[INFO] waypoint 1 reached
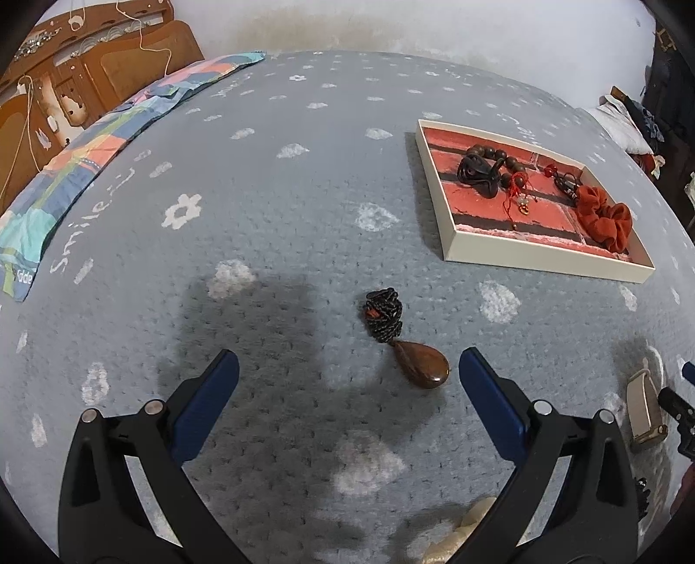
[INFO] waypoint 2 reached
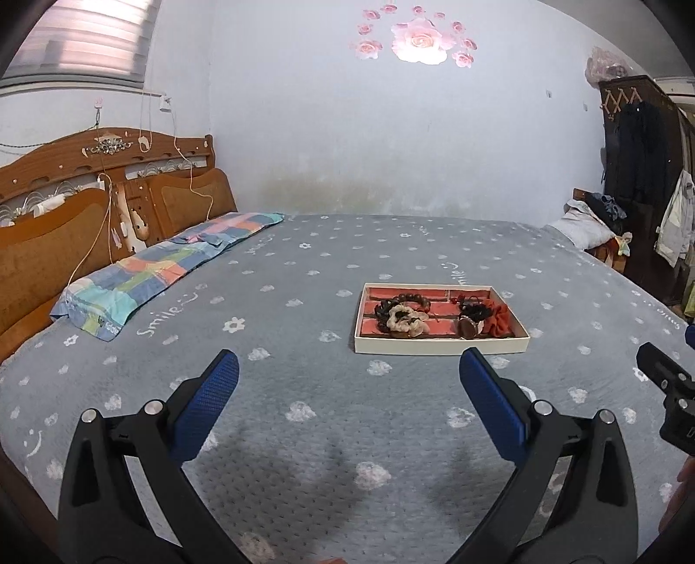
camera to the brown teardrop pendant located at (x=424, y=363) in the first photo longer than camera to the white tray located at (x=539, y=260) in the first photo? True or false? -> False
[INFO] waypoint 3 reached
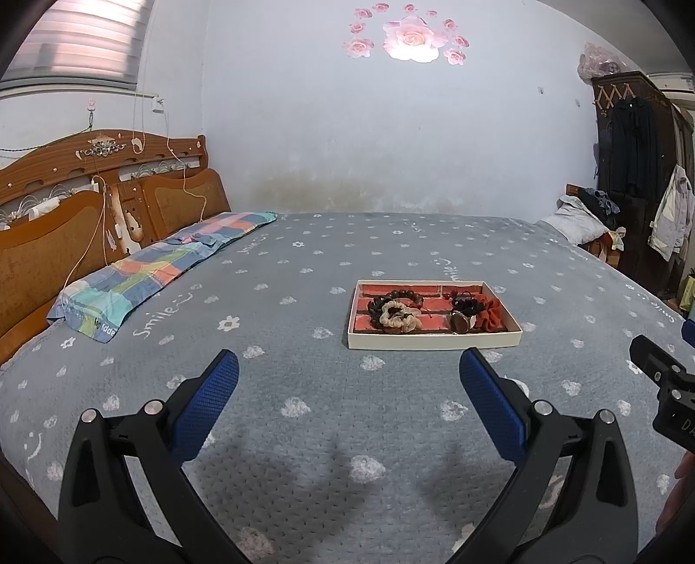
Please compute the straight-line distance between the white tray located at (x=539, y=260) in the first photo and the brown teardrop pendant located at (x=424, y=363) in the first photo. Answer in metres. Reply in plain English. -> The estimated distance from the brown teardrop pendant located at (x=424, y=363) in the first photo to the white tray located at (x=539, y=260) in the first photo is 0.146m.
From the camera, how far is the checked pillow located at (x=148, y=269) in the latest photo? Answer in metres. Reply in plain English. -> By my estimate, the checked pillow located at (x=148, y=269) in the latest photo is 0.696m from the camera.
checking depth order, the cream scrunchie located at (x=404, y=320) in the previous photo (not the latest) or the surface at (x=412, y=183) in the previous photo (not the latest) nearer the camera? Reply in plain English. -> Of the cream scrunchie located at (x=404, y=320) in the previous photo (not the latest) and the surface at (x=412, y=183) in the previous photo (not the latest), nearest the camera position is the cream scrunchie located at (x=404, y=320) in the previous photo (not the latest).
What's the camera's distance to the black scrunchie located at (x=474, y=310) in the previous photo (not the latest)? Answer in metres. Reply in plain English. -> The image puts the black scrunchie located at (x=474, y=310) in the previous photo (not the latest) at a depth of 0.499m.
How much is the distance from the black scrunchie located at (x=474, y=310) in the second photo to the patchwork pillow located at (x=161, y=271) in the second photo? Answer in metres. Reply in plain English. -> The distance separating the black scrunchie located at (x=474, y=310) in the second photo and the patchwork pillow located at (x=161, y=271) in the second photo is roughly 0.868m.
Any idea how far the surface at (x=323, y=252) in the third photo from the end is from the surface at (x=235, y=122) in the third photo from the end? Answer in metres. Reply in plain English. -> Measured point to point, the surface at (x=323, y=252) in the third photo from the end and the surface at (x=235, y=122) in the third photo from the end are 0.364m apart.
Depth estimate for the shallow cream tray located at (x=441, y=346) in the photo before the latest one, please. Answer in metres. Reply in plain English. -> Measured from the camera, the shallow cream tray located at (x=441, y=346) in the photo before the latest one is 0.431m away.
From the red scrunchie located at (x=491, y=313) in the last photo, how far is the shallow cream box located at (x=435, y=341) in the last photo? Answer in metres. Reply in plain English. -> Measured in 3D, the distance from the red scrunchie located at (x=491, y=313) in the last photo to the shallow cream box located at (x=435, y=341) in the last photo is 0.149m.
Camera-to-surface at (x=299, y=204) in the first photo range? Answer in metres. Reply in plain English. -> The surface at (x=299, y=204) in the first photo appears at a camera distance of 0.252m.
